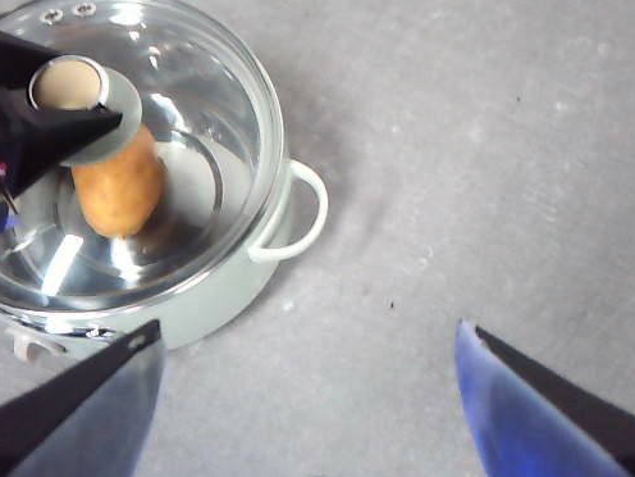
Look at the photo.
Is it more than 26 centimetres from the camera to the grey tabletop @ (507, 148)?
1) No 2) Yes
2
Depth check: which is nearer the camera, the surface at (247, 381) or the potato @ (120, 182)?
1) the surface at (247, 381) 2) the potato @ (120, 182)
2
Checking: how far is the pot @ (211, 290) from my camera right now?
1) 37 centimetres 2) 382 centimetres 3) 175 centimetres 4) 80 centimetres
1
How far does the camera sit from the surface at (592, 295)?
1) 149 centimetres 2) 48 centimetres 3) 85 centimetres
2
